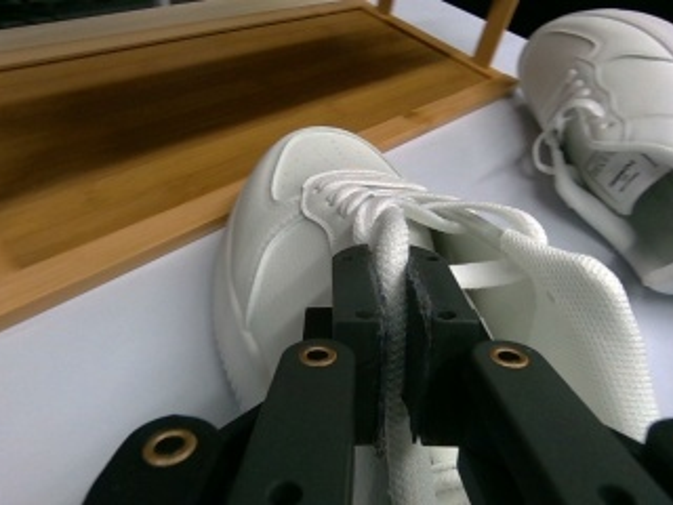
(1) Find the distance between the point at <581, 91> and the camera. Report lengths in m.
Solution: Somewhere near 0.32 m.
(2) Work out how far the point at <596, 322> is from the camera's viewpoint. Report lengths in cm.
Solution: It's roughly 9 cm from the lens.
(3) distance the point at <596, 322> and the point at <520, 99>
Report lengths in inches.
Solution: The distance is about 16 in.
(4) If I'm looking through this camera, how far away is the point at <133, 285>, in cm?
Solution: Estimated at 23 cm.
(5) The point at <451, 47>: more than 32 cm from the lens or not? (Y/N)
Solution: Y
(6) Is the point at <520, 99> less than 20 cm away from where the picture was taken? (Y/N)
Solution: N
